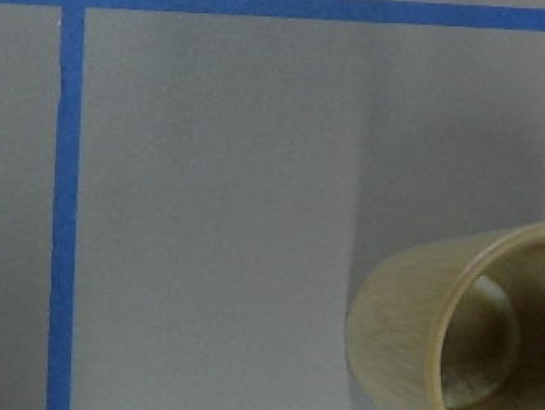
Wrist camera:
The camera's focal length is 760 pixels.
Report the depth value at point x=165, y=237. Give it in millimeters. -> 332 mm
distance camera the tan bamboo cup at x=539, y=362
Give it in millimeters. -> 314 mm
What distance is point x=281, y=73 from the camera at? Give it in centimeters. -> 34.2 cm
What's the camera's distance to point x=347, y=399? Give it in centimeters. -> 33.2 cm
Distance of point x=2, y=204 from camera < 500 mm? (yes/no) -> yes
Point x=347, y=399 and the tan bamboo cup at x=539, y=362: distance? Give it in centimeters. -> 8.2 cm
